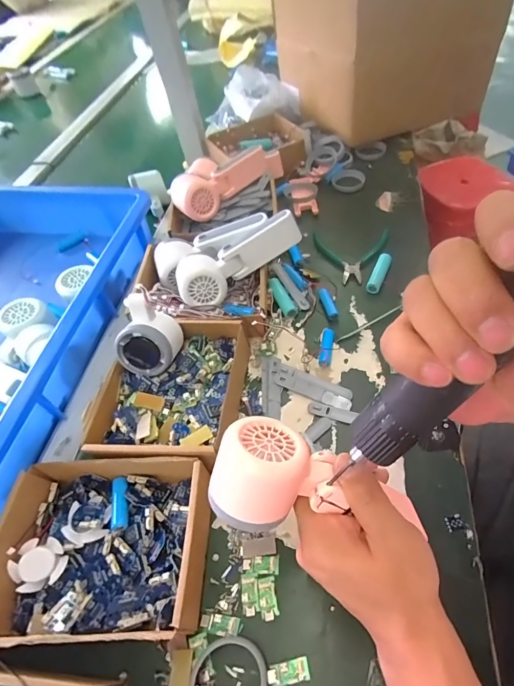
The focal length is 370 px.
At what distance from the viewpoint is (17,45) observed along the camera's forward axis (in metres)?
1.536

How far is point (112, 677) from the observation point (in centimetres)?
29.2

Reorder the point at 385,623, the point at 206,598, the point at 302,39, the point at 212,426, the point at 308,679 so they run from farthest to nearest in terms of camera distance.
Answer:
1. the point at 302,39
2. the point at 212,426
3. the point at 206,598
4. the point at 308,679
5. the point at 385,623

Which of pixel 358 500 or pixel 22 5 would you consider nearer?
pixel 358 500

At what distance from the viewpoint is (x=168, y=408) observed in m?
0.410

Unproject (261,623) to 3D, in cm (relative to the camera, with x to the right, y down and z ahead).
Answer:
(0.7, 23.6, 29.4)

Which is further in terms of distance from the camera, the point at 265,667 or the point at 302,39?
the point at 302,39

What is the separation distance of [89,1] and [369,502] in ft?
9.053

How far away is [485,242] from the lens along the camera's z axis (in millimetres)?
143

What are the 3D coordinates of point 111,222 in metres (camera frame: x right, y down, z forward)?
(-0.228, -0.191, 0.671)

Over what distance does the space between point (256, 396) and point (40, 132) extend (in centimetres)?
114.8

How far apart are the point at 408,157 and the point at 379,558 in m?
0.748

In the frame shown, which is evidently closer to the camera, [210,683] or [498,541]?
[210,683]

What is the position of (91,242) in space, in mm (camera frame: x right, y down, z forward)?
(-263, -160, 677)

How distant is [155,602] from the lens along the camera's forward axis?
0.305 m

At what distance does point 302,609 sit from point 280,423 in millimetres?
176

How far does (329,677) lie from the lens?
0.263m

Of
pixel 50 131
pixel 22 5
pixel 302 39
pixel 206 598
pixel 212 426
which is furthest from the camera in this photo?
pixel 22 5

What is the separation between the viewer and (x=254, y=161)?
0.619 meters

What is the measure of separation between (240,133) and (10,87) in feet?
2.579

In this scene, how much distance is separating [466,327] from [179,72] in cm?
71.4

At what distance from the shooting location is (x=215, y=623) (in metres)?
0.301

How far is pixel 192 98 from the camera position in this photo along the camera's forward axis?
0.718 metres
